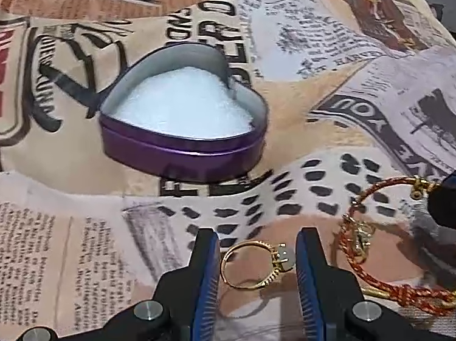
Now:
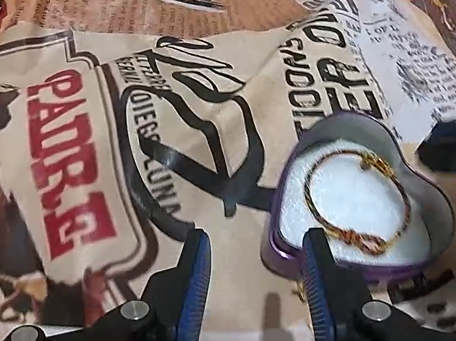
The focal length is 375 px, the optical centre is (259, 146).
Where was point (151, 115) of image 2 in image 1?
[51, 51]
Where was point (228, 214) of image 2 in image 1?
[89, 116]
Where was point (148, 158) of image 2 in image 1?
[40, 75]
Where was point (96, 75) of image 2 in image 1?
[24, 30]
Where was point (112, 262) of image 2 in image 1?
out of view
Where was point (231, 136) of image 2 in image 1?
[105, 65]
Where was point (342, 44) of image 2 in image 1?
[231, 13]
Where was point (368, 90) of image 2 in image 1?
[240, 43]
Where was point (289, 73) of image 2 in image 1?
[171, 30]
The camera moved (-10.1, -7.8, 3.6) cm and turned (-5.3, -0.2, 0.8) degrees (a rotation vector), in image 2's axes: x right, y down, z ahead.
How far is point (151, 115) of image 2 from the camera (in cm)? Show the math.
Match in image 1: (51, 51)
Lens distortion: too large to triangulate
Estimated depth ≈ 21.1 cm
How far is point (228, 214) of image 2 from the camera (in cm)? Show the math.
Match in image 1: (89, 116)
Lens distortion: too large to triangulate
Estimated depth ≈ 20.0 cm
